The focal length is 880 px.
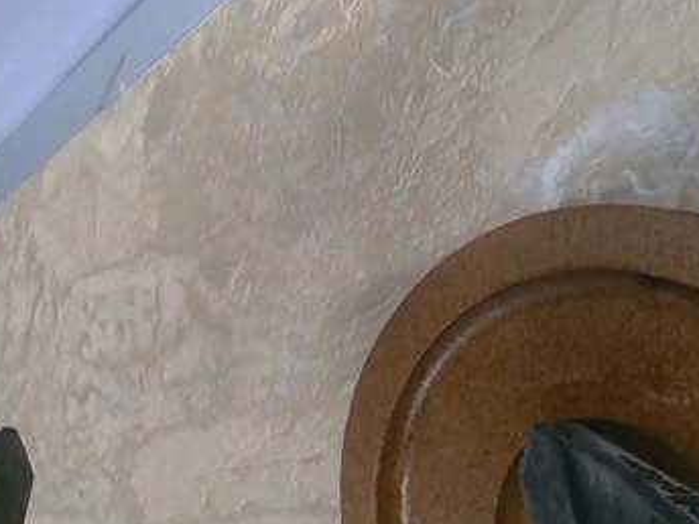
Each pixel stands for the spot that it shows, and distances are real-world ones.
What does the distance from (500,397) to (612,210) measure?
0.126ft

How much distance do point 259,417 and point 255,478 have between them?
1.5cm

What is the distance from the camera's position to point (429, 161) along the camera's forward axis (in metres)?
0.174

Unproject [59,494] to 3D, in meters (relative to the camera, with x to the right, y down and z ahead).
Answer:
(-0.090, 0.073, 0.267)

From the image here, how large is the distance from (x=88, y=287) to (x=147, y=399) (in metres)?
0.042

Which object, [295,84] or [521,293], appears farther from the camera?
[295,84]

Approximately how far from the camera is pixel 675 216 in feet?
0.431

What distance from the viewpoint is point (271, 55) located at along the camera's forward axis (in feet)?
0.670

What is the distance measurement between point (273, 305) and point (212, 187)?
0.036m

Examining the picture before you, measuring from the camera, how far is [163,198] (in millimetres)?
231

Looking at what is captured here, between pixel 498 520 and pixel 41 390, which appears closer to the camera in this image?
pixel 498 520

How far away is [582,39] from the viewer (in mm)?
153

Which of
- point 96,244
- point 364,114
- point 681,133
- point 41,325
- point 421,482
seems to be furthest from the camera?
point 41,325

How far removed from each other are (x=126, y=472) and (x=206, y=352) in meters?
0.051

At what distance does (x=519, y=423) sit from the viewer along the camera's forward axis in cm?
15.1

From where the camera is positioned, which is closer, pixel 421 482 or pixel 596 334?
pixel 596 334

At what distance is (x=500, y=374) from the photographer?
0.503 feet

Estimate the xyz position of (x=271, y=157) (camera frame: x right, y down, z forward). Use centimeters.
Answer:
(-1.8, -2.4, 20.4)

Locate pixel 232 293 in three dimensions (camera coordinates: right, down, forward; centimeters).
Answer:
(-2.9, 0.8, 21.3)

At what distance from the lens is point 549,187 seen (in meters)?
0.157

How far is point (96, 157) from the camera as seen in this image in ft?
0.827

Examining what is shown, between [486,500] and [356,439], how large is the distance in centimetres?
3.1

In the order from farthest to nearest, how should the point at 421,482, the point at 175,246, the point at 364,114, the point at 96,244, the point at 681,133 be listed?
the point at 96,244, the point at 175,246, the point at 364,114, the point at 421,482, the point at 681,133
